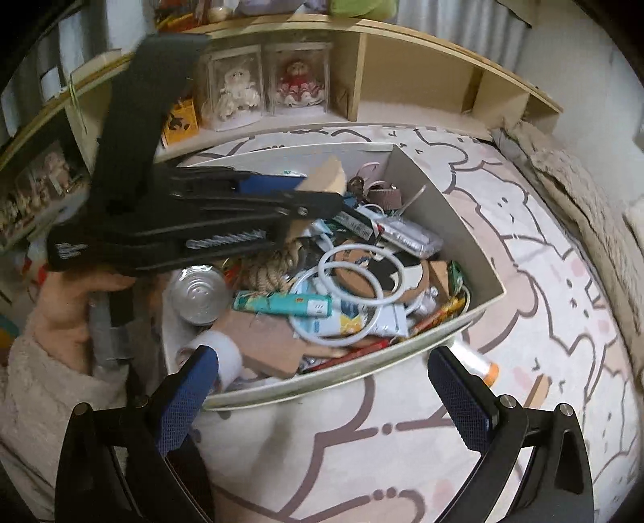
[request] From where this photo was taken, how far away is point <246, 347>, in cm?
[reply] 17.2cm
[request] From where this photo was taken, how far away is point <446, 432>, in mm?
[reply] 222mm
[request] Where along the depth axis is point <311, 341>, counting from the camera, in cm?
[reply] 18.9cm
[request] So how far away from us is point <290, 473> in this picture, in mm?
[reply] 191mm
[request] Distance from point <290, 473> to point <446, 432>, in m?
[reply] 0.179m
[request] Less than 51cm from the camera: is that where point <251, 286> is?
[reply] yes
